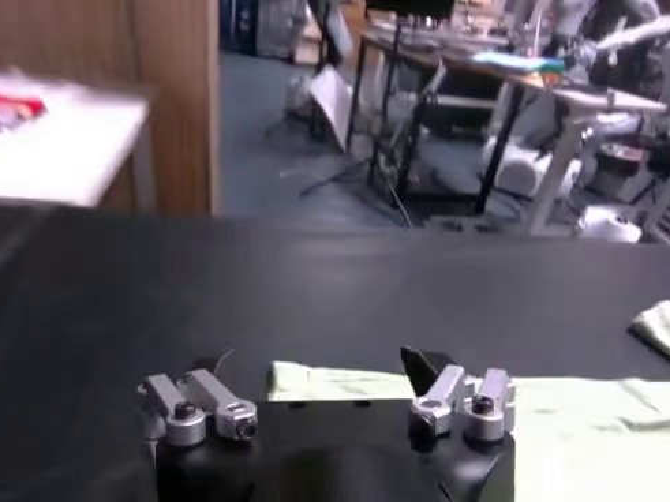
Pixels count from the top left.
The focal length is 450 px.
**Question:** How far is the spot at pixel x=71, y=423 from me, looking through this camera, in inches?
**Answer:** The spot at pixel x=71, y=423 sits about 9.9 in away.

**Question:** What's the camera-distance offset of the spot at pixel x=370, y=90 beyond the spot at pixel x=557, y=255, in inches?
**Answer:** Estimated 117.8 in.

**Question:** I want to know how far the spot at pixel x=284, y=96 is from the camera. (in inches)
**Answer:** I'd say 171.4 in.

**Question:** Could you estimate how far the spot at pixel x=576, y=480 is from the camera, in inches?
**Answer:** Roughly 11.0 in from the viewpoint.

